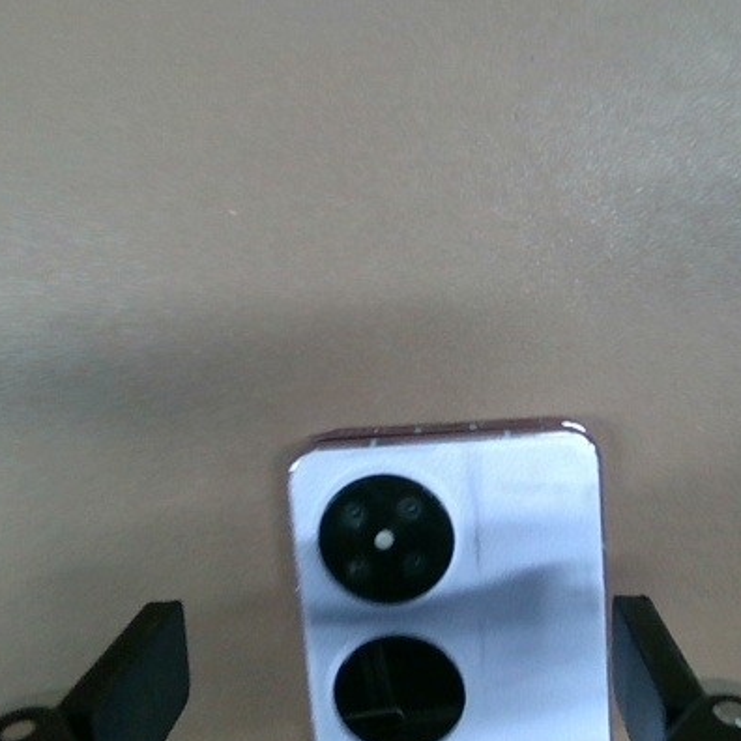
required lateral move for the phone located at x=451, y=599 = right
